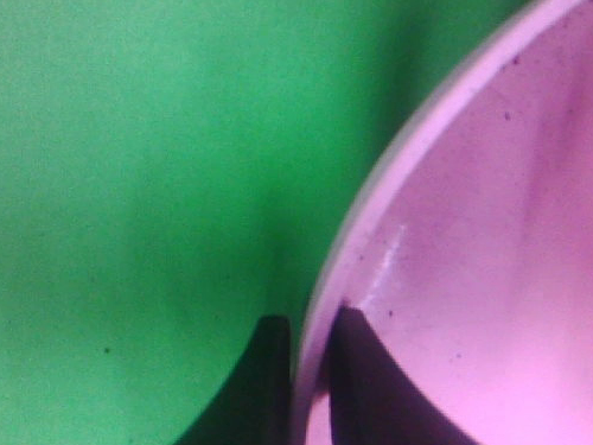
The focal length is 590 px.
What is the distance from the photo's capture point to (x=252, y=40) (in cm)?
11.1

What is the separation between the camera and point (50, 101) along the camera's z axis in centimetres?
11.0

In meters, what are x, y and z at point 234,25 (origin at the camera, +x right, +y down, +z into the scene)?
(-0.012, -0.037, 0.109)

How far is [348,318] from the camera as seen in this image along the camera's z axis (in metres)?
0.11

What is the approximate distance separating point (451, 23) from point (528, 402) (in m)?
0.09

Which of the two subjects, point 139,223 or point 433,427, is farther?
point 139,223

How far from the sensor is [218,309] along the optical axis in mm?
126

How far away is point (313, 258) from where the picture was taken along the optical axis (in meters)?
0.13

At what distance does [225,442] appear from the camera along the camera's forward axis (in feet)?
0.24

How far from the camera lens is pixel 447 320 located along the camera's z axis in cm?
12.7

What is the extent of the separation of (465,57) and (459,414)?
0.08 m

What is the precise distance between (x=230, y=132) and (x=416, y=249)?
4.4 centimetres

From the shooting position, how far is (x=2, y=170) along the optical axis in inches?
4.41

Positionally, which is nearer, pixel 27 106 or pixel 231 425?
pixel 231 425

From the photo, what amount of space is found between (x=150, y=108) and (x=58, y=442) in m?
0.07

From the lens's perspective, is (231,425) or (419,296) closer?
(231,425)

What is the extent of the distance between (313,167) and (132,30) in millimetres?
43

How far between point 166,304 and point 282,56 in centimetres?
5.6

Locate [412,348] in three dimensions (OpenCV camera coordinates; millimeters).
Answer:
(25, 27, 127)

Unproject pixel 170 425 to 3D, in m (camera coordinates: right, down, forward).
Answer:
(-0.028, 0.044, 0.132)

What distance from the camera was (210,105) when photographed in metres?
0.11
